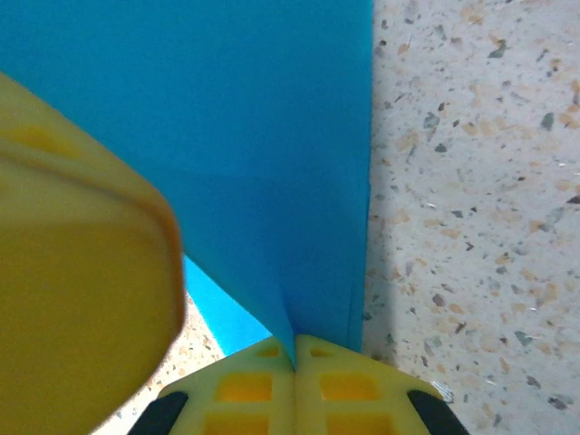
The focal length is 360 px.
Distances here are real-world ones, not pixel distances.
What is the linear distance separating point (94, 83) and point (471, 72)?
0.354ft

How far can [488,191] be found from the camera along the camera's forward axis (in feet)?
0.234

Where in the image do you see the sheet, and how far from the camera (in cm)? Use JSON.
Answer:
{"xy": [255, 136], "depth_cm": 9.8}

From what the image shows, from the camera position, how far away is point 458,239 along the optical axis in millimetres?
74

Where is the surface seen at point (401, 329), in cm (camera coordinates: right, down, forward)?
(2.5, 2.5, 8.1)

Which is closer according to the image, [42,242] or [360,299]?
[42,242]

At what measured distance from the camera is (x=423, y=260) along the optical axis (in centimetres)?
7.8

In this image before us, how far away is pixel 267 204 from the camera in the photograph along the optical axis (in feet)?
0.315

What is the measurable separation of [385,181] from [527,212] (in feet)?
0.094

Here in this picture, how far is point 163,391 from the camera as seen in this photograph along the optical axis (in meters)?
0.065

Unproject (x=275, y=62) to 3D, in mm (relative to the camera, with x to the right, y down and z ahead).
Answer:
(-4, -42, 95)

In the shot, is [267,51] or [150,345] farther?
[267,51]

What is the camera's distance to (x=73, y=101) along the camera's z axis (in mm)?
114

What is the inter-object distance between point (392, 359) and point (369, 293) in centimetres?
1.6

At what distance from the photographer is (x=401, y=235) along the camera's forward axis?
80 mm

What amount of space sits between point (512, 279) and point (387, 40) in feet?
0.191

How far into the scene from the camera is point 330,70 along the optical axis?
0.285 ft

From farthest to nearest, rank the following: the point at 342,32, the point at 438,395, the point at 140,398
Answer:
the point at 140,398, the point at 342,32, the point at 438,395
